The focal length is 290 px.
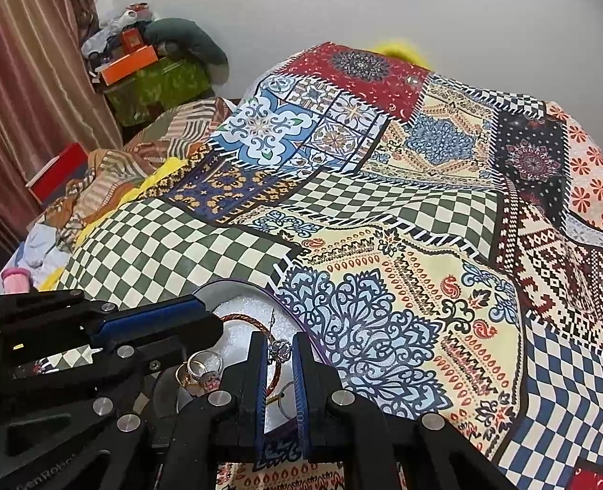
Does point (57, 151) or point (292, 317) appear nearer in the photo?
point (292, 317)

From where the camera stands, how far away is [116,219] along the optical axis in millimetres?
259

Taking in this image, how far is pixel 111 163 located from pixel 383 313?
36.11 inches

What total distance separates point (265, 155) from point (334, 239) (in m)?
0.200

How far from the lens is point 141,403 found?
0.081 meters

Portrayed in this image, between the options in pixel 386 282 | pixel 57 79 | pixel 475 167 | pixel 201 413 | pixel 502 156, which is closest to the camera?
pixel 201 413

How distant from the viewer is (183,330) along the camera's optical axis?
0.113 meters

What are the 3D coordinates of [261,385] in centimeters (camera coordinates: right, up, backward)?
(-1.2, -4.3, -8.3)

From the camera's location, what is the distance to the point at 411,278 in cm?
19.3

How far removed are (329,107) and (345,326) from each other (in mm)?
347

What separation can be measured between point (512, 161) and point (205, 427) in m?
0.513

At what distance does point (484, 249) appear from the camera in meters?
0.205

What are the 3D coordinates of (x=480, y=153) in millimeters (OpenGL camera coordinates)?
(286, 150, -385)

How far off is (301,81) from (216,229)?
0.316 meters

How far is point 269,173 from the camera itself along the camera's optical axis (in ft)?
1.121

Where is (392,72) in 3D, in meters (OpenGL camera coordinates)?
(0.177, 0.326, -0.464)

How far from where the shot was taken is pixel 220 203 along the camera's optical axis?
27.9cm

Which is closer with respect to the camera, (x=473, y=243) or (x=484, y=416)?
(x=484, y=416)

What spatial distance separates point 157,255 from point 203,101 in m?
0.868

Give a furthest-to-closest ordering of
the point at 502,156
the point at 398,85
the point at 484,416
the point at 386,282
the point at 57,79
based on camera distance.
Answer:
the point at 57,79
the point at 398,85
the point at 502,156
the point at 386,282
the point at 484,416

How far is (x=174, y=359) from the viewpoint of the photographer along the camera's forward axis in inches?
4.03

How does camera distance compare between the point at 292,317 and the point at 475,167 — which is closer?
the point at 292,317

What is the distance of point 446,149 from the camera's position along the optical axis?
0.389 m
